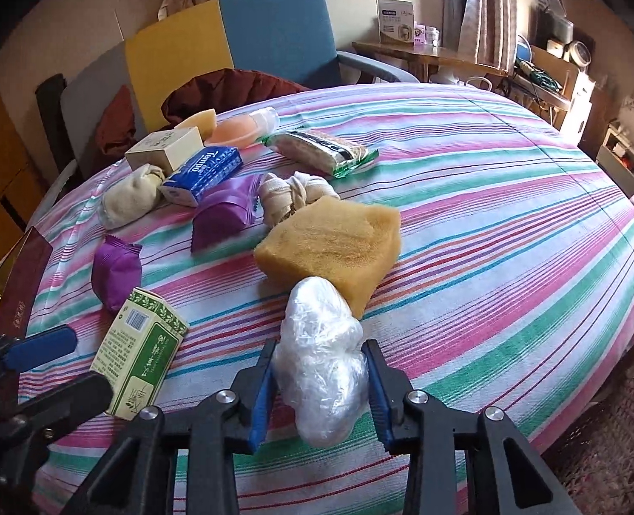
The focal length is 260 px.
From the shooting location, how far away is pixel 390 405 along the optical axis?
7.1 cm

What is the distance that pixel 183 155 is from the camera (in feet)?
0.781

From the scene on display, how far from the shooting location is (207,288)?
0.524 ft

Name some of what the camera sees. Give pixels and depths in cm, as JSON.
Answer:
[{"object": "blue tissue pack", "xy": [203, 174], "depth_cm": 21.4}, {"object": "round worktop", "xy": [513, 219], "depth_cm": 17.4}, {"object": "cream box", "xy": [167, 149], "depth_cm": 21.7}, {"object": "rolled sock", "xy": [129, 200], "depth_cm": 20.1}, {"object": "yellow sponge", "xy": [335, 248], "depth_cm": 12.7}, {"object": "green-edged wrapper", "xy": [322, 146], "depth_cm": 21.6}]

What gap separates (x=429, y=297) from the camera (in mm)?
139

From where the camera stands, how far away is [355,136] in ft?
0.903

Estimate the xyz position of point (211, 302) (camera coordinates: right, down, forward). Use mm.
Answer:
(-66, 27, 153)

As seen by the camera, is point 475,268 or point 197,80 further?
point 197,80

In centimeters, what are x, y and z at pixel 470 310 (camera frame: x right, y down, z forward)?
(8.9, 2.9, 13.0)

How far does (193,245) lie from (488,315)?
208 millimetres

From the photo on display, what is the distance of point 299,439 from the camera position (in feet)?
0.325

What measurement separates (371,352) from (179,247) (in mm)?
167

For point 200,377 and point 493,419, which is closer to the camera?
point 493,419

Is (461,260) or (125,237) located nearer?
(461,260)

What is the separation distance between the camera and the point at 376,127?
0.289 metres

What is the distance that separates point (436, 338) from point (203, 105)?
2.132 feet

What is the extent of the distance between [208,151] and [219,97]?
0.384 m

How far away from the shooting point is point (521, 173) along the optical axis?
0.218 meters
